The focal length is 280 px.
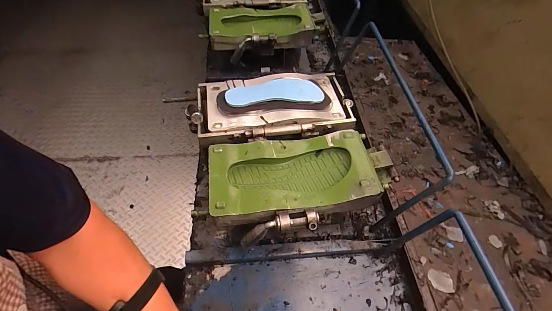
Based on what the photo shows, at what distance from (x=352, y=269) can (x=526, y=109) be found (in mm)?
811

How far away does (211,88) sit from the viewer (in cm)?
70.9

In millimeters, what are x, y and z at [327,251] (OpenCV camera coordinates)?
(114, 212, 625)

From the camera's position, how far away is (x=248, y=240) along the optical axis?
54.1 cm

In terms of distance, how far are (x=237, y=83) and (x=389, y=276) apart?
57.1 centimetres

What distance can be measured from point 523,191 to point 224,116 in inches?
37.97

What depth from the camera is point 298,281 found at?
605 millimetres

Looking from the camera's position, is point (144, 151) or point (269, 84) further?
point (144, 151)

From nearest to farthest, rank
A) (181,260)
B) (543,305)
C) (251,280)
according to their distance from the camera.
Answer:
(251,280) → (543,305) → (181,260)

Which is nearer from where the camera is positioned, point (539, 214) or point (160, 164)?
point (539, 214)

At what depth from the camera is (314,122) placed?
0.657m

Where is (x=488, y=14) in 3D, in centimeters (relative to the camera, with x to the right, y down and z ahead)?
(83.1, -55.1, 111.0)

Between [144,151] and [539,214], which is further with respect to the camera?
[144,151]

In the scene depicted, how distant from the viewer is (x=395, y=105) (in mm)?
1110

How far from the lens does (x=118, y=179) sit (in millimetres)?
1443

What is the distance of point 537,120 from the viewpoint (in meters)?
0.889

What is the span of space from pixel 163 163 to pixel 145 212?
0.932ft

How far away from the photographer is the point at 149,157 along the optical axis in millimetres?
1507

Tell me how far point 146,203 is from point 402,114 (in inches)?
47.98

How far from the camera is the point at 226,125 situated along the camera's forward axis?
635mm

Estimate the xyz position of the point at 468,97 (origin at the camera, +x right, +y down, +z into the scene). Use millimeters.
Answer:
(778, -235, 1142)

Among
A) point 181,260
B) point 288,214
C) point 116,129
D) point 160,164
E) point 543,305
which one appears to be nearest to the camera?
point 288,214

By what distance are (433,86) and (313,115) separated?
2.799ft
